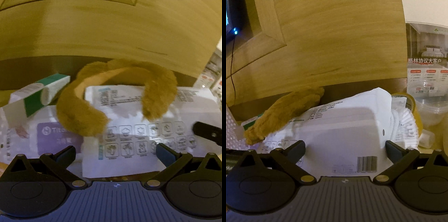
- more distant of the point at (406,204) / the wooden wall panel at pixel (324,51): The wooden wall panel at pixel (324,51)
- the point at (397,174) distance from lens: 58 millimetres
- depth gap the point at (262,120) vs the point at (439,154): 146 millimetres
